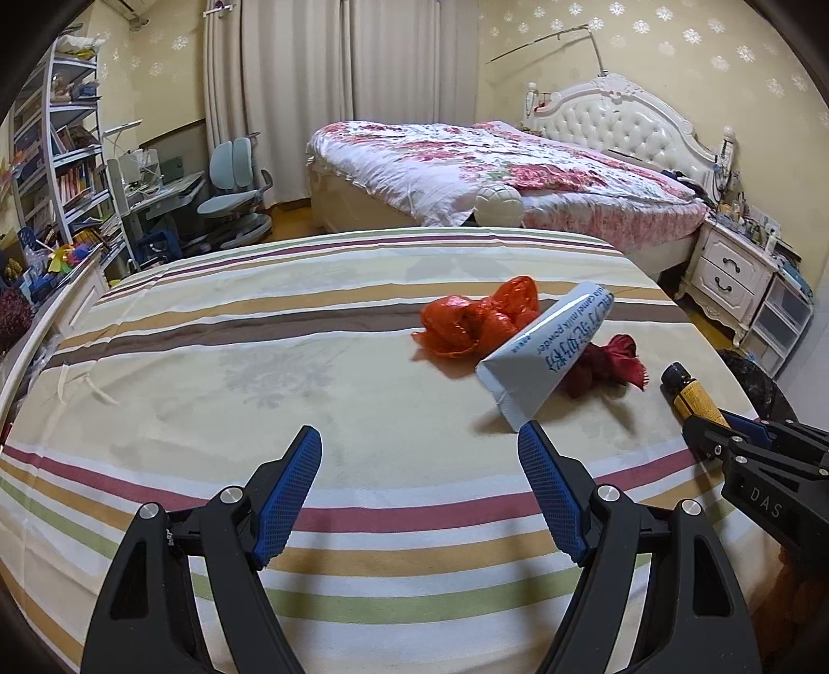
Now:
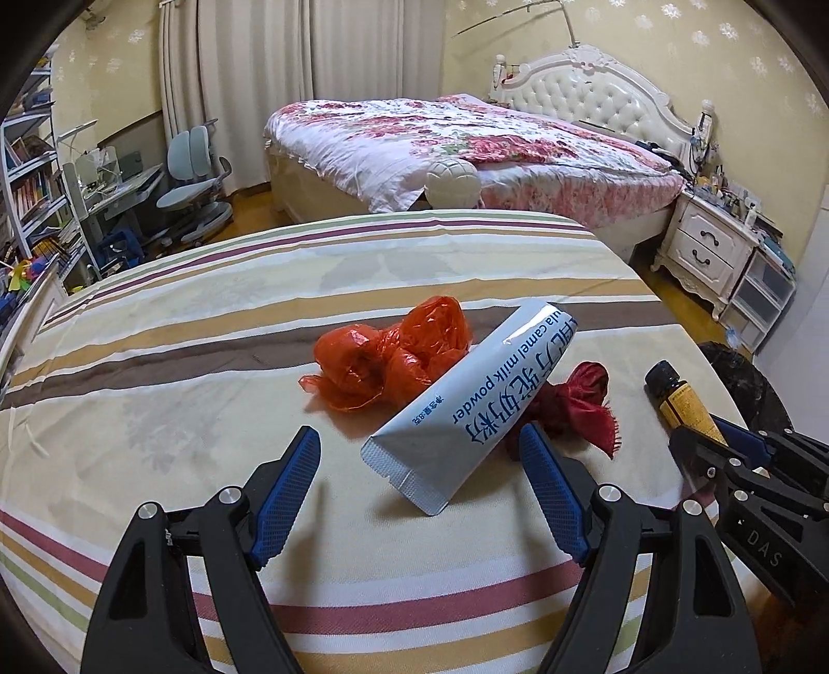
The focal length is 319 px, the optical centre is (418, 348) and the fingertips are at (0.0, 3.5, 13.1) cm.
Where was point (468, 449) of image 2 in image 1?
[546, 377]
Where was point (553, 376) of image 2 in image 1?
[596, 340]
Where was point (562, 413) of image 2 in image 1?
[606, 362]
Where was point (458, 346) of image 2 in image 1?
[535, 309]
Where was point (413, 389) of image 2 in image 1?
[506, 335]
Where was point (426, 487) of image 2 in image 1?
[514, 407]
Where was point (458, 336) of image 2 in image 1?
[534, 303]
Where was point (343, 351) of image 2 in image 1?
[451, 310]
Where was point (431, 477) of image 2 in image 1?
[518, 400]
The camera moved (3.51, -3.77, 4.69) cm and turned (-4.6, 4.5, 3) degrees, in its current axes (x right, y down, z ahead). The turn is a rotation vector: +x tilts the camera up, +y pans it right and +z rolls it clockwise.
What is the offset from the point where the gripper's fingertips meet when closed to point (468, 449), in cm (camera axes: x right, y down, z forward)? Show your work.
In image 1: (546, 377)
Lens distortion: small
Corrected for the turn = (546, 377) rotated by (4.6, -4.5, -3) degrees = (518, 345)
Parallax in y = 345 − 449 = -104 px
Pixels from centre = 345 − 348 = -3 px
Depth = (focal length × move down − pixels from centre × move ahead) / parallax = (319 × (-3.77) − (-3) × 4.69) / (-104) = (-1202.63 − (-14.07)) / (-104) = -1188.56 / (-104) = 11.4 cm
Right of the camera ≈ 1.9 cm
Down from the camera ≈ 3.8 cm
Offset = (right, down, depth) − fingertips = (1.9, 3.8, 11.4) − (0.0, 3.5, 13.1) = (1.9, 0.3, -1.7) cm
Between the fingers? yes
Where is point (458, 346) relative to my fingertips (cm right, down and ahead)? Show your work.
In image 1: (535, 309)
Lens distortion: small
Corrected for the turn = (535, 309) rotated by (4.6, -4.5, -3) degrees = (506, 279)
Parallax in y = 279 − 346 = -67 px
Pixels from centre = 279 − 348 = -69 px
Depth = (focal length × move down − pixels from centre × move ahead) / parallax = (319 × (-3.77) − (-69) × 4.69) / (-67) = (-1202.63 − (-323.61)) / (-67) = -879.02 / (-67) = 13.1 cm
Right of the camera = (x − centre x) × depth / focal length = (458 − 418) × 13.1 / 319 = 1.6 cm
Down from the camera = (y − centre y) × depth / focal length = (346 − 348) × 13.1 / 319 = -0.1 cm
Offset = (right, down, depth) − fingertips = (1.6, -0.1, 13.1) − (0.0, 3.5, 13.1) = (1.6, -3.6, 0.0) cm
Between the fingers? no
